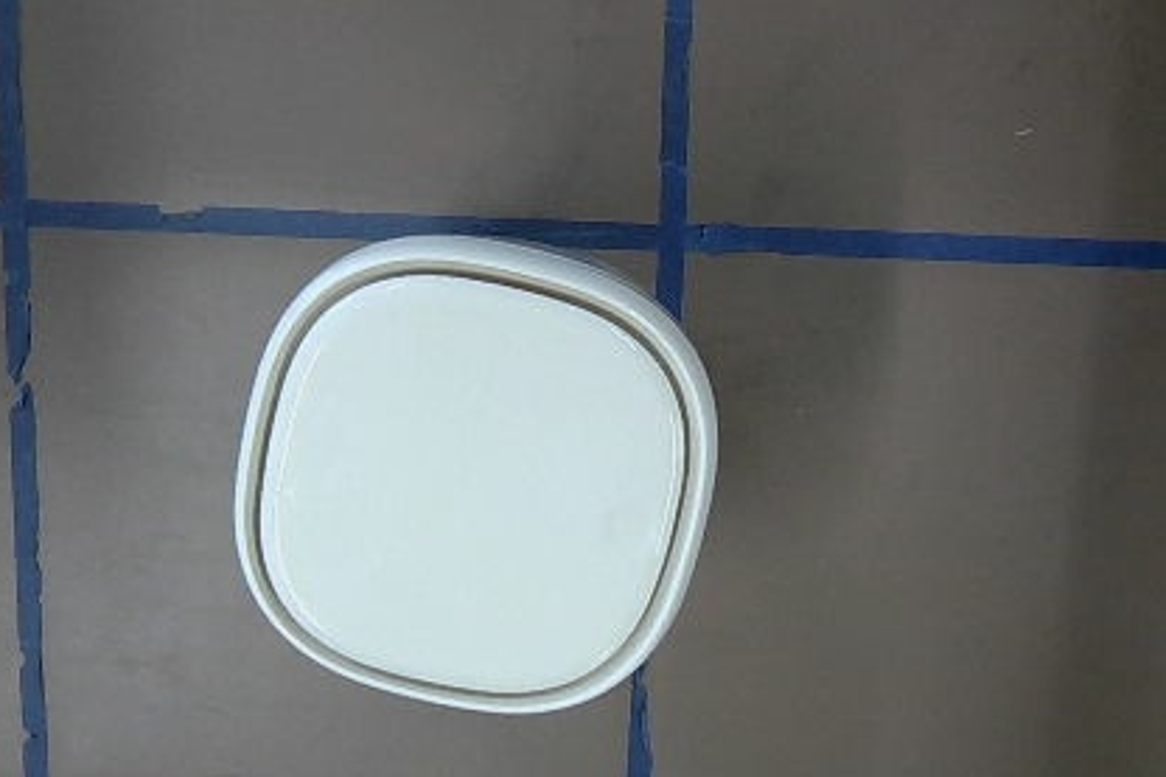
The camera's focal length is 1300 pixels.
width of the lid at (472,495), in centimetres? 12.9
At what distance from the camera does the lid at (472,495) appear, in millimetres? 358
